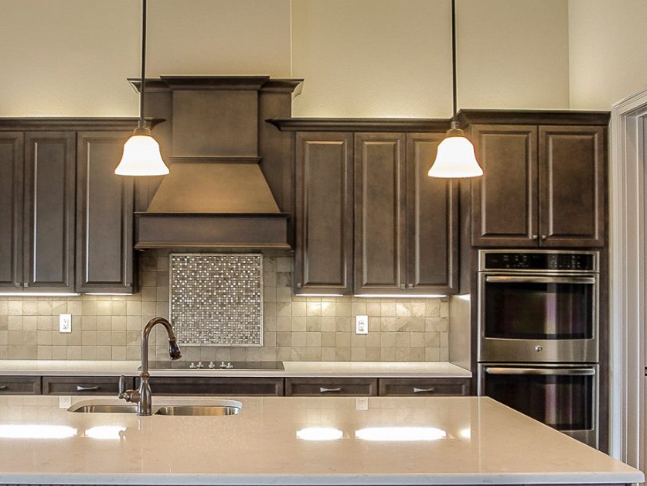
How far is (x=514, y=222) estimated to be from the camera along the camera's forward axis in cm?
512

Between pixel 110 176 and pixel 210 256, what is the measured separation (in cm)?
82

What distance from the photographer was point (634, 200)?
16.6ft

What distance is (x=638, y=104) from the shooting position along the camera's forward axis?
4.85m

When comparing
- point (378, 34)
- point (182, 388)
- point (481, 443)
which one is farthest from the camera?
point (378, 34)

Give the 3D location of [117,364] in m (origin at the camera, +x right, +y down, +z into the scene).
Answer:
(-1.30, 0.76, 5.17)

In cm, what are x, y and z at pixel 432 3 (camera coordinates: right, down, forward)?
(68, -155, 580)

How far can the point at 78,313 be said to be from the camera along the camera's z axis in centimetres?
531

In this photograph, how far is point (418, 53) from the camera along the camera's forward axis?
576cm

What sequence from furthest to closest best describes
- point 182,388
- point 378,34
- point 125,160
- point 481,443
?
point 378,34, point 182,388, point 125,160, point 481,443

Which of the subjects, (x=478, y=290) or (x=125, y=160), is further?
(x=478, y=290)

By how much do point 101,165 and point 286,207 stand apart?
1.15m

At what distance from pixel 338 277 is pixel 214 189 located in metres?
0.92

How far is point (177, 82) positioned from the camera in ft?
16.6

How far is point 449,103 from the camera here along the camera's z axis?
5.73 m

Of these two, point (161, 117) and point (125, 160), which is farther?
point (161, 117)

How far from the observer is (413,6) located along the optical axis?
19.0 feet

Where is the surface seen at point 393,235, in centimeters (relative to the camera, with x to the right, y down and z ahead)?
(40, -4, 522)

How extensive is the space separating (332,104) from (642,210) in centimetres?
198

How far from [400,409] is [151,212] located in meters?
2.33

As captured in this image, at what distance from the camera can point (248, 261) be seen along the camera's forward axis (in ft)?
17.8

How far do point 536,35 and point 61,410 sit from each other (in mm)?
4171

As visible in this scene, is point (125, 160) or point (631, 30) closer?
point (125, 160)
